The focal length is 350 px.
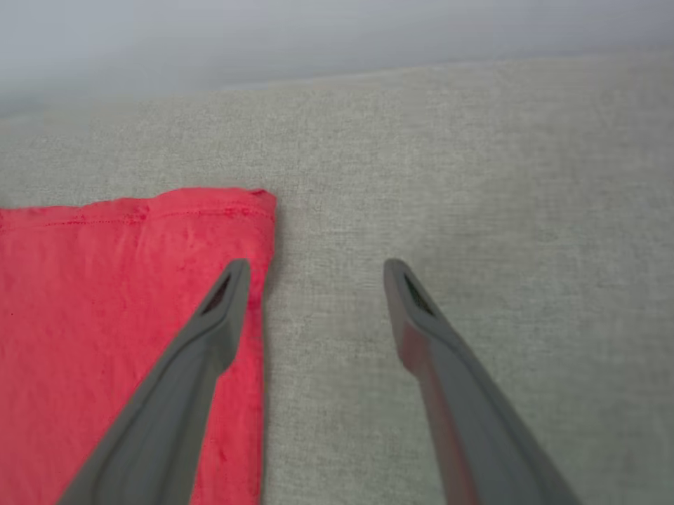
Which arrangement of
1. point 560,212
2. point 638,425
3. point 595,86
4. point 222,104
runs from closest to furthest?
1. point 638,425
2. point 560,212
3. point 595,86
4. point 222,104

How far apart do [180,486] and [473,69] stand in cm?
23.7

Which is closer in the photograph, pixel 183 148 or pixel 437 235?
pixel 437 235

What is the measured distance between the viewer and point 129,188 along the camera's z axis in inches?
8.38

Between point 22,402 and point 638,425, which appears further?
point 22,402

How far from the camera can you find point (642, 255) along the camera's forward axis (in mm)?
159

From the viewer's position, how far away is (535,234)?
16.8 centimetres

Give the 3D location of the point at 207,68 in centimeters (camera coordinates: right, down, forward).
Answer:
(-13.7, -19.5, 35.0)

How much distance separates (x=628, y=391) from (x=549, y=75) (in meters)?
0.17

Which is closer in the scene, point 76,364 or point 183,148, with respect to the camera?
point 76,364

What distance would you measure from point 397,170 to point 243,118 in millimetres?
108

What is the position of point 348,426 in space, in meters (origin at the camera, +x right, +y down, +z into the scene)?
(0.005, 0.077, 0.154)

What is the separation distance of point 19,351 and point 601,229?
0.32 m

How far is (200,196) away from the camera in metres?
0.19

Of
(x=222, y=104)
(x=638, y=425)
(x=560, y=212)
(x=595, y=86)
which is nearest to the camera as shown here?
(x=638, y=425)

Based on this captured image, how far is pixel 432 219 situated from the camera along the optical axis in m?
0.18

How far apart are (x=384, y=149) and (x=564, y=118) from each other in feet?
0.31

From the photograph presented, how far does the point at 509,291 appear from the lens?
0.16m

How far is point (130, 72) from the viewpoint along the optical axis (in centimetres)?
36.9

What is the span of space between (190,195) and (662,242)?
0.24 m

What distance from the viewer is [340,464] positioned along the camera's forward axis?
0.15 m

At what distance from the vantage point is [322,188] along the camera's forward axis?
0.19 metres

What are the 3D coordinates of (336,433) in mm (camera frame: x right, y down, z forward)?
(0, 81, 153)
